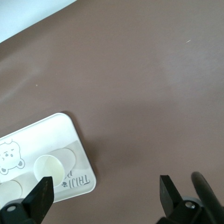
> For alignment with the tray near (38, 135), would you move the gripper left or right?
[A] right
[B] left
B
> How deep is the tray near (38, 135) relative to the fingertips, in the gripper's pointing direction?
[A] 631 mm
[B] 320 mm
B
